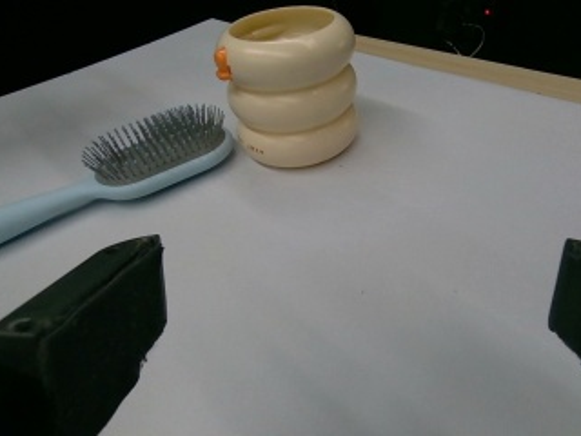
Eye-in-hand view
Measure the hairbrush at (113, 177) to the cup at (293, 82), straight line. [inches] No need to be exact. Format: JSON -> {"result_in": 6}
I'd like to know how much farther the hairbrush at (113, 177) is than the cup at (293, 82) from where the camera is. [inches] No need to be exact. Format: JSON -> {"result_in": 2}
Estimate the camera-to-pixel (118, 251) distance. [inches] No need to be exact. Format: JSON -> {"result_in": 3}
